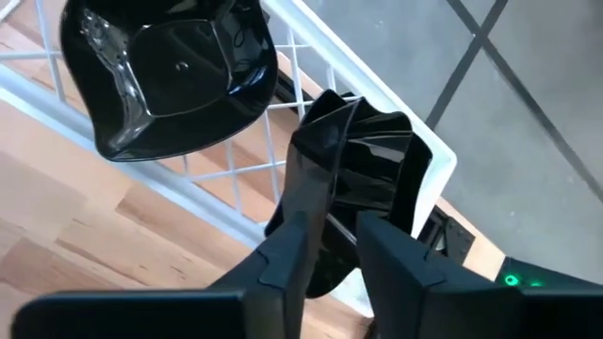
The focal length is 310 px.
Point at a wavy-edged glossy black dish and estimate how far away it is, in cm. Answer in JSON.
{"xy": [171, 59], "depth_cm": 14.9}
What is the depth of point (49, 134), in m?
0.26
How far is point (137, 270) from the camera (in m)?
0.29
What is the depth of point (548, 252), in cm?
196.6
